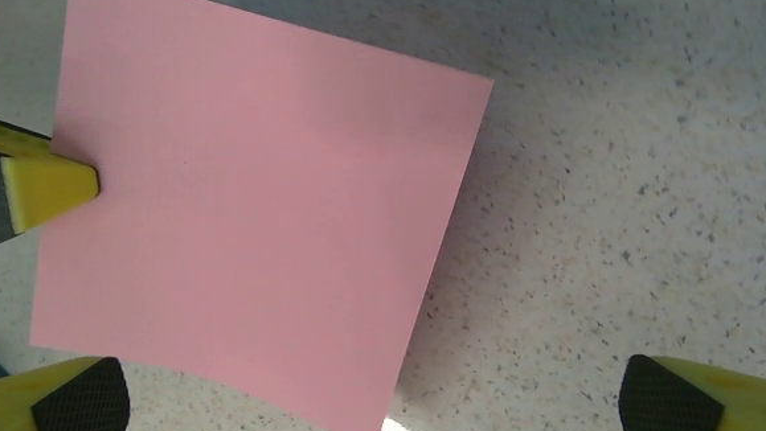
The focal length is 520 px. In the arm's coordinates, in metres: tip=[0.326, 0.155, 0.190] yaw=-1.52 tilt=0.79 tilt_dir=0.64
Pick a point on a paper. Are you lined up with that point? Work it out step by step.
Paper: pixel (279, 161)
Going straight down, the gripper lands at: (557, 315)
Error right in the image ≈ -0.097 m
Error up in the image ≈ 0.071 m
Image right, in the arm's axes = (cos(yaw), sin(yaw)) = (cos(-1.52), sin(-1.52)) = (0.051, -0.999)
Image up, in the arm's axes = (-sin(yaw), cos(yaw)) = (0.999, 0.051)
Move = error right * image right + error up * image up = -0.097 * (0.051, -0.999) + 0.071 * (0.999, 0.051) = (0.066, 0.101) m
Goal = tip + move = (0.326, 0.155) + (0.066, 0.101) = (0.392, 0.256) m
Length of the move = sqrt(0.066^2 + 0.101^2) = 0.121 m
Lined up (within 0.02 m)? 0.121 >= 0.02, so no
